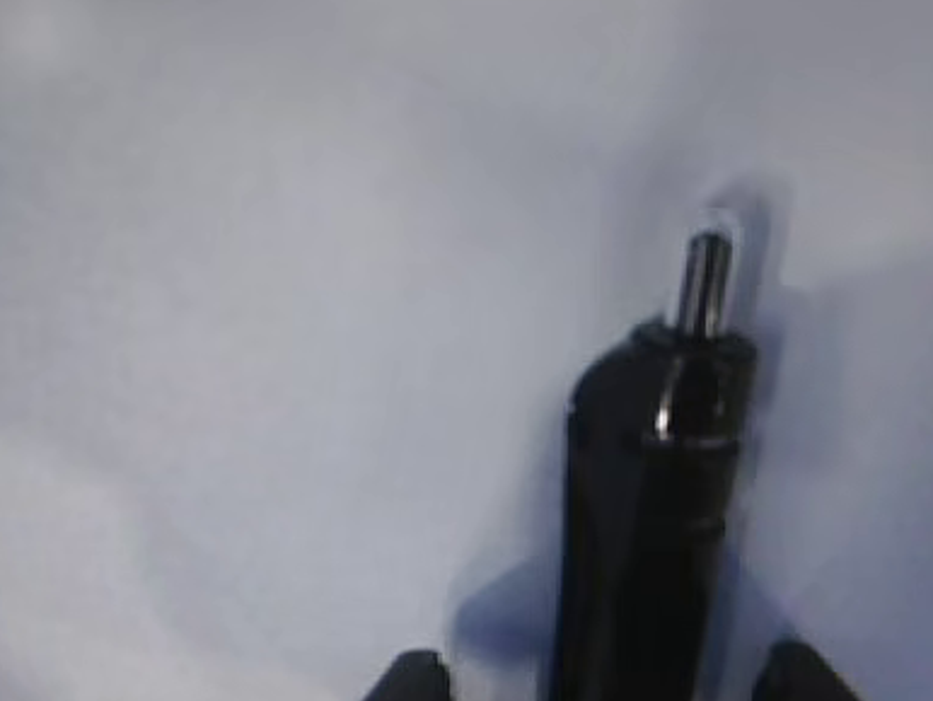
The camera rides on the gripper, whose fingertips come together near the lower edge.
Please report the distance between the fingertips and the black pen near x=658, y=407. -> The gap is 1.3 in.
